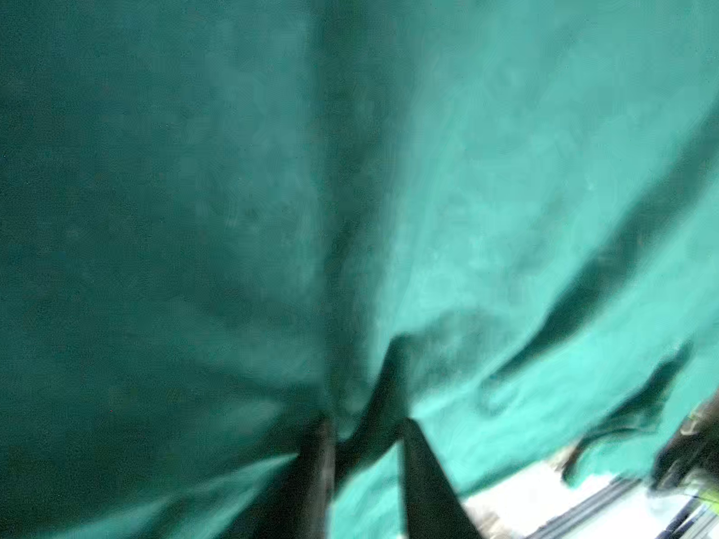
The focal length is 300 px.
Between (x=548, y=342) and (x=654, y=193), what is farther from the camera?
(x=548, y=342)

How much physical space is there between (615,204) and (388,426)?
105 mm

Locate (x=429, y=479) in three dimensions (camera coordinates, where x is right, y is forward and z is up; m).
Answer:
(0.016, 0.069, -0.044)

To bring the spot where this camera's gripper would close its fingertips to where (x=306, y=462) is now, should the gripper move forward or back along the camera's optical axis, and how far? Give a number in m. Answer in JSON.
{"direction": "back", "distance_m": 0.021}

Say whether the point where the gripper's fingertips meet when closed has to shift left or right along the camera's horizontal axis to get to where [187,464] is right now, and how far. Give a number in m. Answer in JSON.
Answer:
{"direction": "left", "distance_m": 0.050}

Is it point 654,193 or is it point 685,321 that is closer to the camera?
point 654,193

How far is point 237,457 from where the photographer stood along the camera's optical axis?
94 mm

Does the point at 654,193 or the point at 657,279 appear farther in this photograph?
the point at 657,279

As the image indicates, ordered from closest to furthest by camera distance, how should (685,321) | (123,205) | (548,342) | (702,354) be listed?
1. (123,205)
2. (548,342)
3. (685,321)
4. (702,354)

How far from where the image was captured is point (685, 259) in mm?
131

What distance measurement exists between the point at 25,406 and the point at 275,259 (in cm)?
6.0

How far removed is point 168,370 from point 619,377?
0.24 meters

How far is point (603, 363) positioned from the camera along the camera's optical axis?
162 mm

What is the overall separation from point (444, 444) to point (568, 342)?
70 millimetres

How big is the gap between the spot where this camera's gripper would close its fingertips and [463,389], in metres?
0.05

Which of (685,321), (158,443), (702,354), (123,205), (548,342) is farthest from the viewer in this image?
(702,354)

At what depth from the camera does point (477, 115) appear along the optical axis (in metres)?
0.06

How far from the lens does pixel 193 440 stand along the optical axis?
0.09 metres

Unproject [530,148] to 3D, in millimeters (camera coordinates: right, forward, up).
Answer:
(42, 73, 28)

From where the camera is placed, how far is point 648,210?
0.344 ft

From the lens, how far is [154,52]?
47 mm

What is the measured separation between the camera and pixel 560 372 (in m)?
0.15

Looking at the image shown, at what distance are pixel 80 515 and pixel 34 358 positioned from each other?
0.05 meters

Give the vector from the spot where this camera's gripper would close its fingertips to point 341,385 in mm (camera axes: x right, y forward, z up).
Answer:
(-6, 2, 13)

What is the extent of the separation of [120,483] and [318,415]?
2.14 inches

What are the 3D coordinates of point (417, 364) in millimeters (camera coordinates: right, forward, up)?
(20, 107, -31)

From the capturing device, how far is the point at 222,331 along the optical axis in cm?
7.6
